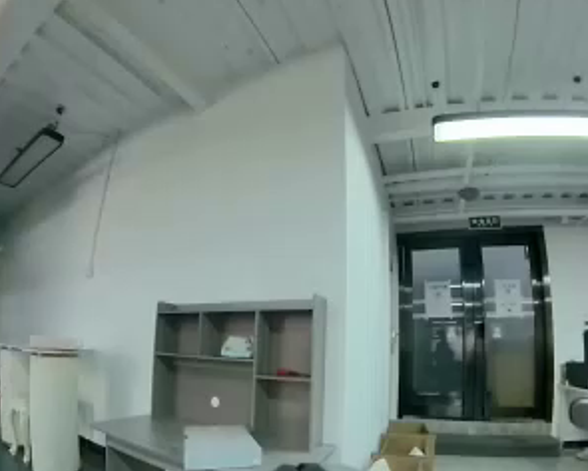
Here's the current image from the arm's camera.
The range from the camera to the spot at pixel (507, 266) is 11 ft.
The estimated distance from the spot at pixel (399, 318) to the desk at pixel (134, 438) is 11 ft.
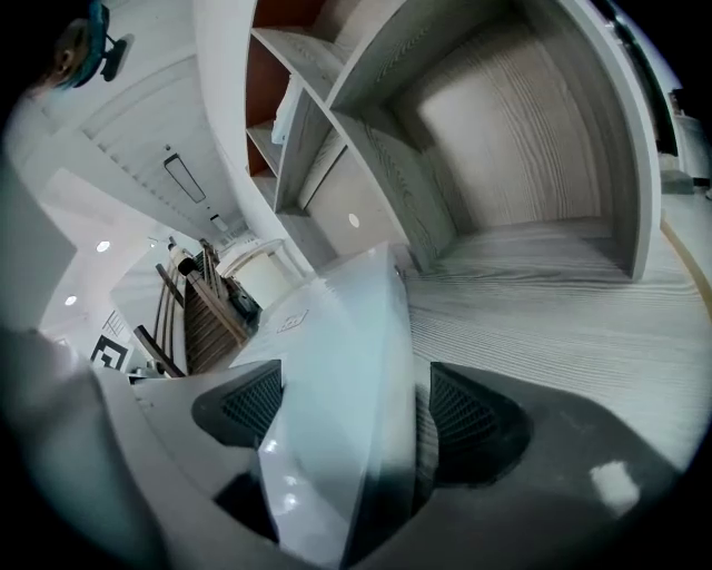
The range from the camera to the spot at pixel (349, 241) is 2 ft.
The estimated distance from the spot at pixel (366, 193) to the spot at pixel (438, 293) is 1 ft.
